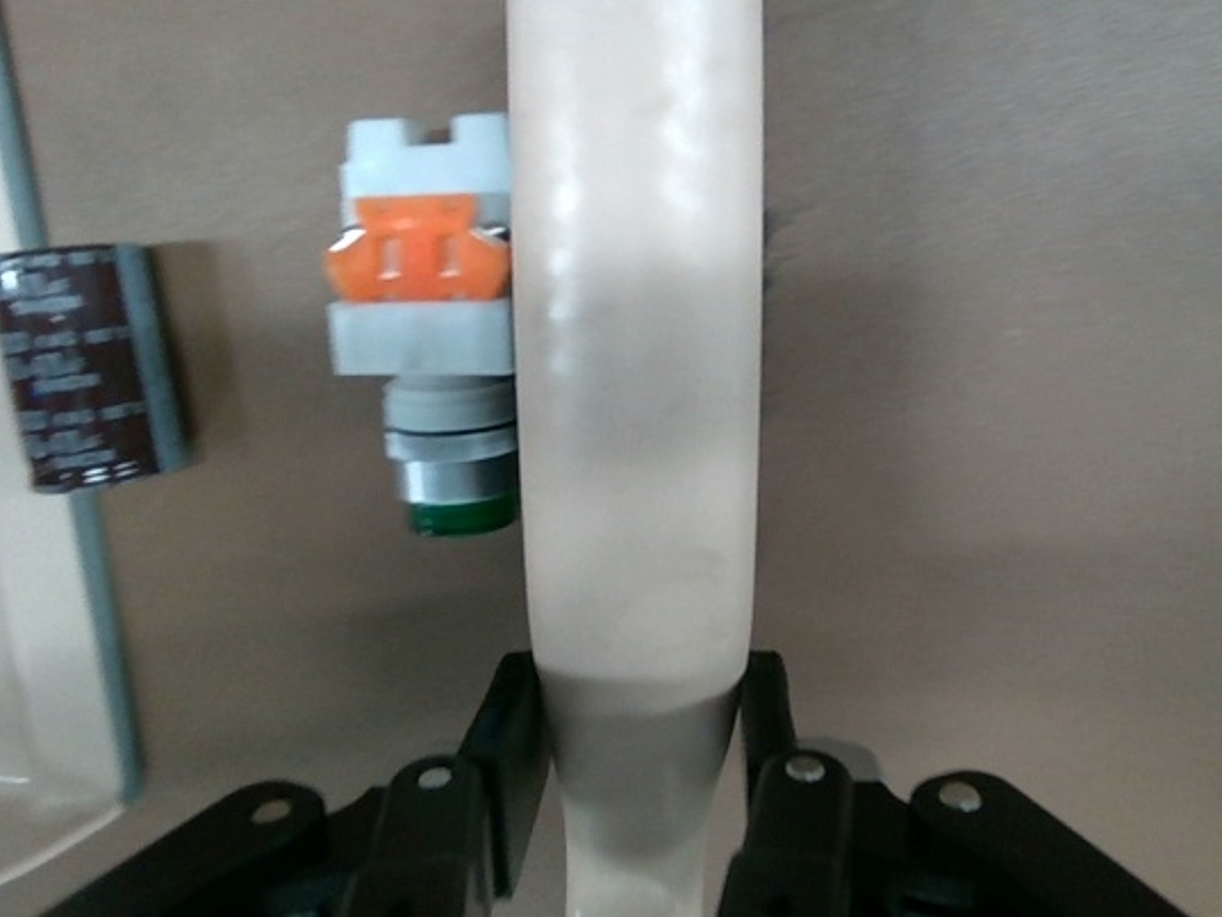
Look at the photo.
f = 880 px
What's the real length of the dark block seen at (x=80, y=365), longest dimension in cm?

The actual length of the dark block seen at (x=80, y=365) is close to 5.2 cm.

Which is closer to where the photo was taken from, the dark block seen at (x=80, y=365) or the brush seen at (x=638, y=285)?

When the dark block seen at (x=80, y=365) and the brush seen at (x=638, y=285) are compared by distance to the camera, the closer is the brush.

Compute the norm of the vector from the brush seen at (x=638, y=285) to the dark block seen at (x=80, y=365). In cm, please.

In the real scene, the brush seen at (x=638, y=285) and the dark block seen at (x=80, y=365) are separated by 13.8 cm, point to point.

